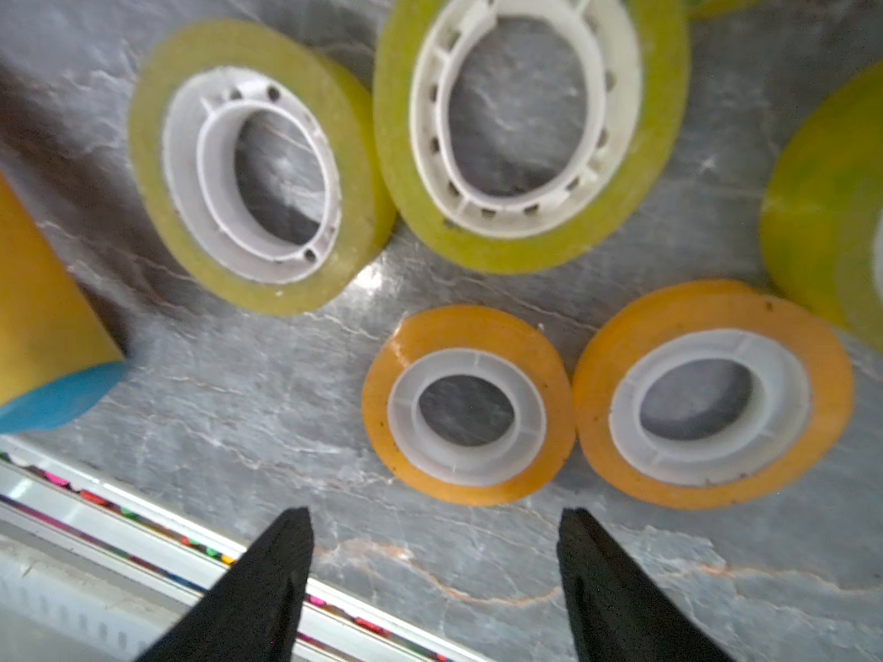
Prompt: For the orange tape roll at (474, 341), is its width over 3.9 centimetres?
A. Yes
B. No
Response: A.

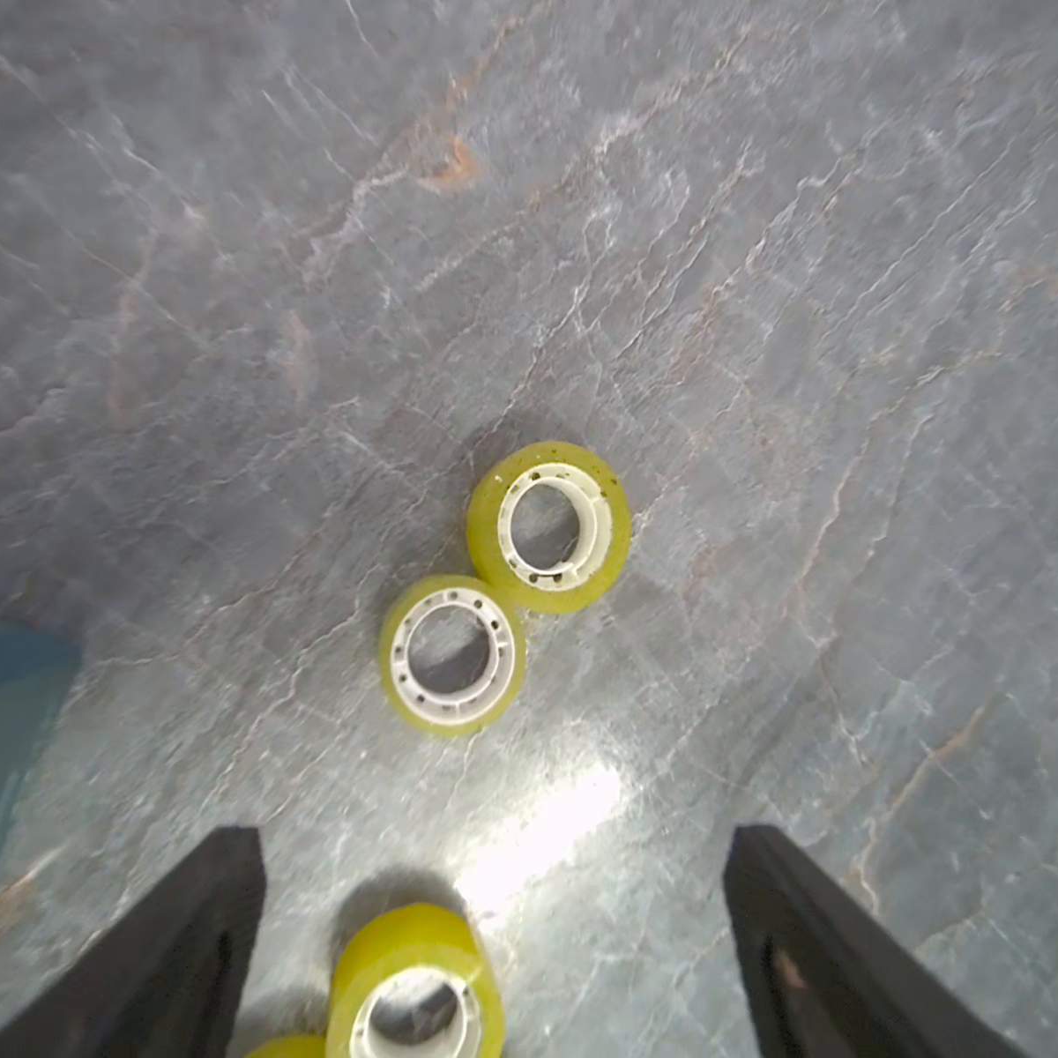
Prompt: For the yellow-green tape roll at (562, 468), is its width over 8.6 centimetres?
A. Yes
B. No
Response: B.

